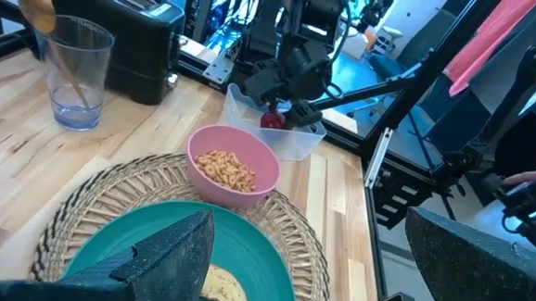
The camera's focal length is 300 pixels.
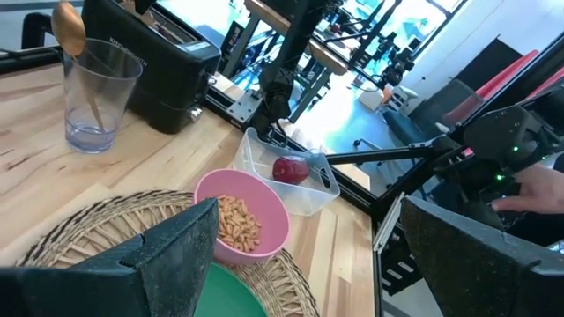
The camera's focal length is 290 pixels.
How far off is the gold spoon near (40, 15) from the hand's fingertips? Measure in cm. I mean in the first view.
I'd put it at 40.9 cm.

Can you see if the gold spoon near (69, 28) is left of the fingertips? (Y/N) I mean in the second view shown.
Y

